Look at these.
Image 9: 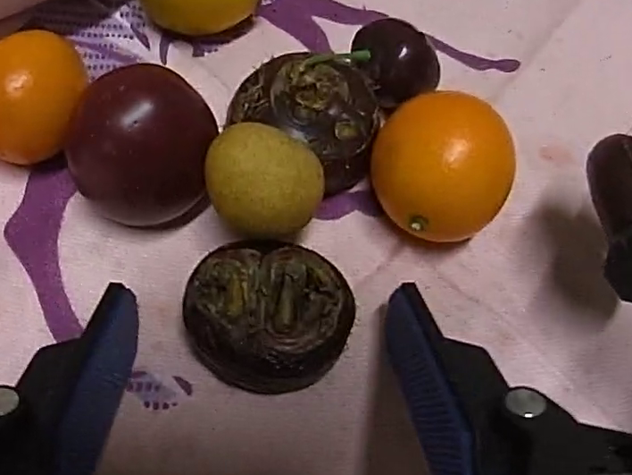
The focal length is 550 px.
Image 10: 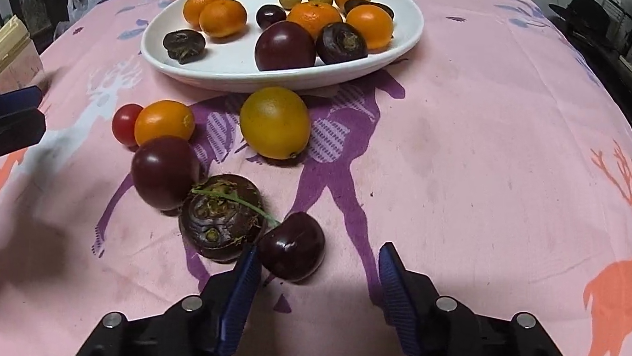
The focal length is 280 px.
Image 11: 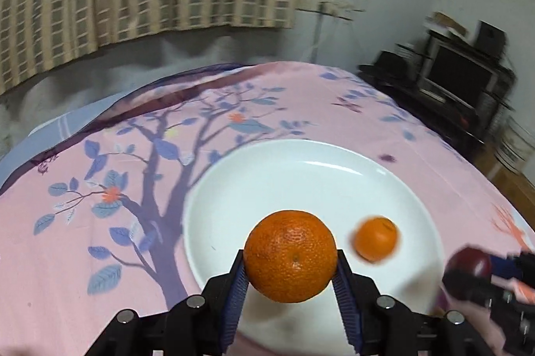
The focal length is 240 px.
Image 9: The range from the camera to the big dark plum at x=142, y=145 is 11.8 centimetres.
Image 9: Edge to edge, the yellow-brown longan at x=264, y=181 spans 2.5 centimetres.
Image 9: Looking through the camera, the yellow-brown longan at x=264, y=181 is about 11.3 centimetres away.
